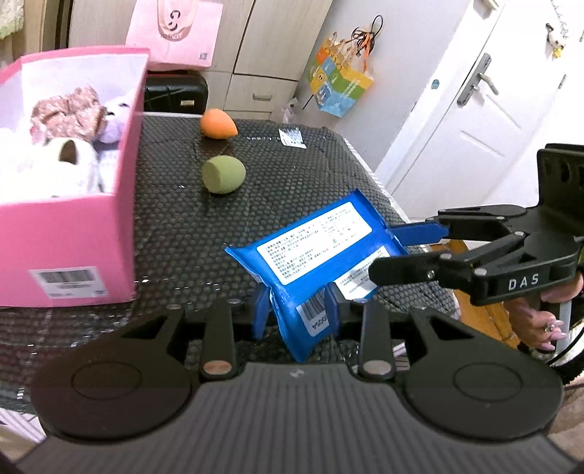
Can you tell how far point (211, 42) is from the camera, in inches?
Approx. 29.3 in
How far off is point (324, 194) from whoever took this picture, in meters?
Approx. 0.345 m
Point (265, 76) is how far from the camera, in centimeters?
Approx. 110.0 cm
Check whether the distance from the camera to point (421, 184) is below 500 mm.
No
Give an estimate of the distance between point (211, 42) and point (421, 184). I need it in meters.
Approx. 0.962 m
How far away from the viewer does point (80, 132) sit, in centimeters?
Approx. 18.7 cm
